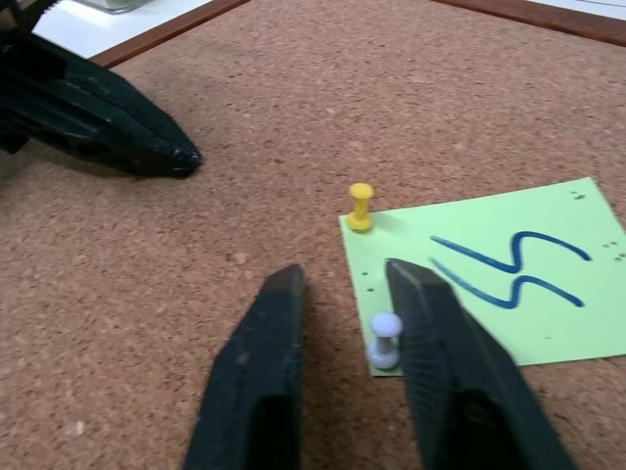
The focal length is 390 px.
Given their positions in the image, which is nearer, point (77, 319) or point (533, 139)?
point (77, 319)

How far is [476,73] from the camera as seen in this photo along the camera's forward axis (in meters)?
0.164

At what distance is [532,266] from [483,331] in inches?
1.83

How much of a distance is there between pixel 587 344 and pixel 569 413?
0.059 feet

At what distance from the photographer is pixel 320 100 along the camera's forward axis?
16.5 cm

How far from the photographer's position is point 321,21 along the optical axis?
213 millimetres

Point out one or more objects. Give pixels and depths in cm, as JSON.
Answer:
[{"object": "white pushpin", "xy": [382, 339], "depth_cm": 8.4}, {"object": "green note", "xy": [488, 285], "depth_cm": 10.3}, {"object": "yellow pushpin", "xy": [361, 207], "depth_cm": 11.2}]

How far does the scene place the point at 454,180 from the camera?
12.8 cm

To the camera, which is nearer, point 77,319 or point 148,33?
point 77,319

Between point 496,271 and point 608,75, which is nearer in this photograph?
point 496,271

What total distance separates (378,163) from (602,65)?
10.8cm

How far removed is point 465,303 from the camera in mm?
101

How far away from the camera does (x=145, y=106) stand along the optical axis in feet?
0.456

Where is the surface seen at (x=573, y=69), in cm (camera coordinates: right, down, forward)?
(10.9, -6.9, 15.8)

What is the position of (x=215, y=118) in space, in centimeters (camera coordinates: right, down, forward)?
(-4.0, -5.0, 16.6)

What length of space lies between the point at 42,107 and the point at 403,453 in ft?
0.495

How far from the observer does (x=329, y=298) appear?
106 mm

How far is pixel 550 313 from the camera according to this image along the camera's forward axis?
0.096 m
